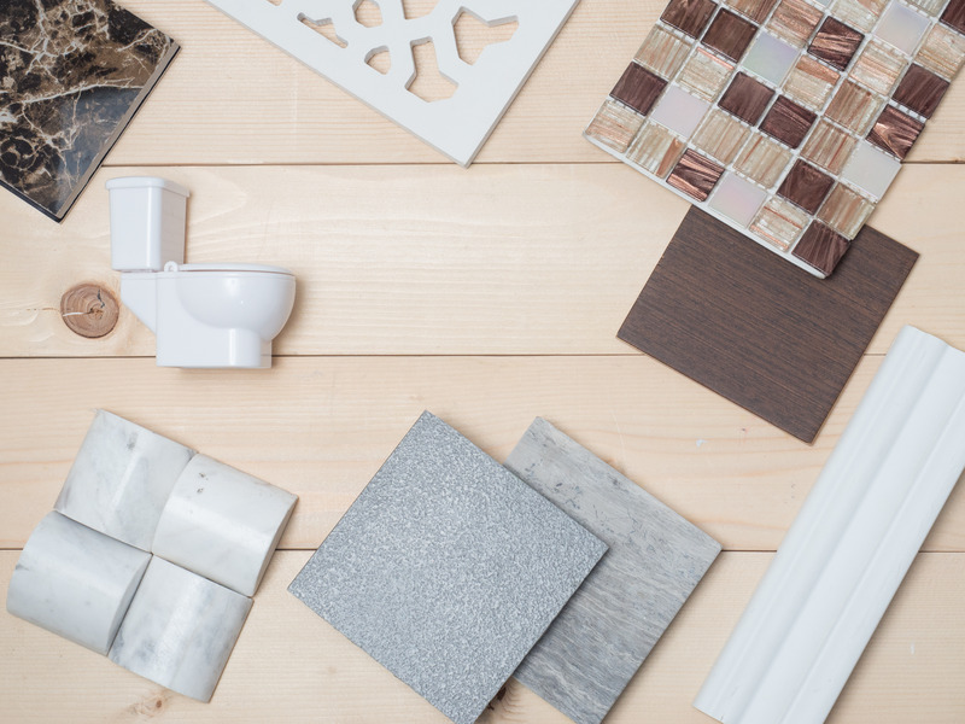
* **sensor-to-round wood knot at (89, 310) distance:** 56cm
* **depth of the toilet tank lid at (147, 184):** 54cm
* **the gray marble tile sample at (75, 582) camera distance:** 54cm
